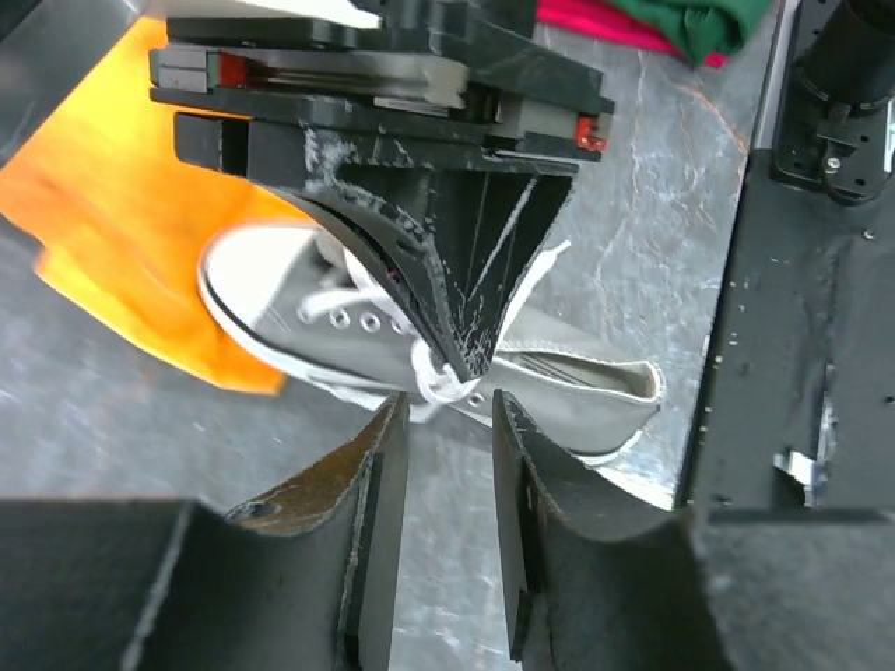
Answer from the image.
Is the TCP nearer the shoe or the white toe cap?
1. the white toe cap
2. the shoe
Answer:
2
